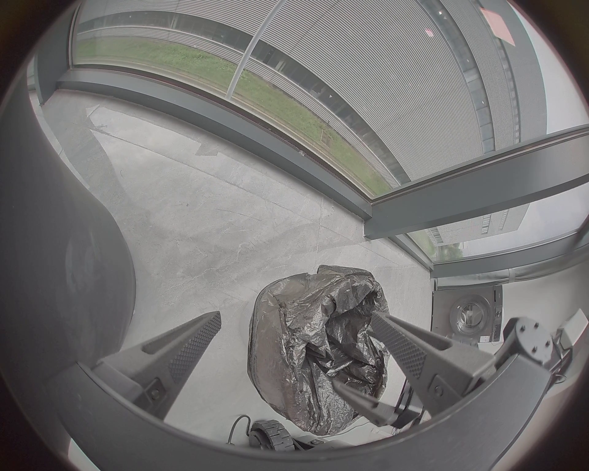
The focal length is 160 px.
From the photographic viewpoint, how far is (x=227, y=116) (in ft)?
1.08

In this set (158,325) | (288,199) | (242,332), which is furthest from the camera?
(288,199)

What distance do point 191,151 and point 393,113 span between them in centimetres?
51.2

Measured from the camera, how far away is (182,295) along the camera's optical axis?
0.26 metres

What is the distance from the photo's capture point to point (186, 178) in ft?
0.97

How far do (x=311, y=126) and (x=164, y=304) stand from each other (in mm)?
557

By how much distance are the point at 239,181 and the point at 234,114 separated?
19.0 cm

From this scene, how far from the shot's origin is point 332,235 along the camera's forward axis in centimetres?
52.7

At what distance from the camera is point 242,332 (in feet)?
1.02

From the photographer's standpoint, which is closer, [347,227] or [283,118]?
[283,118]

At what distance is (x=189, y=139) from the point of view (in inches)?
12.09

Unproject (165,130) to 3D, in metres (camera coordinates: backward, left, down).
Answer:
(-0.271, 0.310, -0.256)

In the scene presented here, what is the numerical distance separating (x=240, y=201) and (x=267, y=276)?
0.624ft

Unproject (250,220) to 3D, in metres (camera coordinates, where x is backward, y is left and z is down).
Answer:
(-0.372, 0.106, -0.040)

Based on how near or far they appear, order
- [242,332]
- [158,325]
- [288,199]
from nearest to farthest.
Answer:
[158,325], [242,332], [288,199]

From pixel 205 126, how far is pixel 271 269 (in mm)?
401

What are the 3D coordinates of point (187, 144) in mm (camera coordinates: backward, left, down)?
(-303, 256, -220)

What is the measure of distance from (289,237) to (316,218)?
0.410 feet

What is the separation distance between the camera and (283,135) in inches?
16.48

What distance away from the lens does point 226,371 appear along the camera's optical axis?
0.27 m

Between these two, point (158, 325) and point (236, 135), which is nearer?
point (158, 325)

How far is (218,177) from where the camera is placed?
0.34 metres
